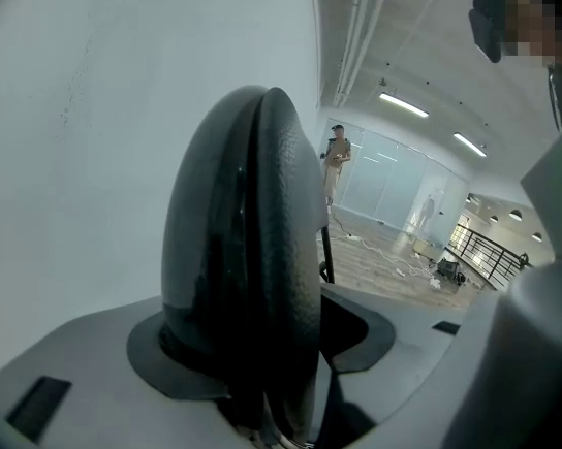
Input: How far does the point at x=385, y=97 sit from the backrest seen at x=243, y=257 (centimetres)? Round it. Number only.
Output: 406
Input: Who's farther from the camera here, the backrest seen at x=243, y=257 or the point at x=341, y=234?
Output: point at x=341, y=234
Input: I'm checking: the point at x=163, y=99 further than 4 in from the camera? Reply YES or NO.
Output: YES
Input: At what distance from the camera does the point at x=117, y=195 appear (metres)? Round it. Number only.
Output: 0.17
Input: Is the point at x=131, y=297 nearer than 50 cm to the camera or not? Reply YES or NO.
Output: YES
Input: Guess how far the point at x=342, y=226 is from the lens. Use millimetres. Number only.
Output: 2641
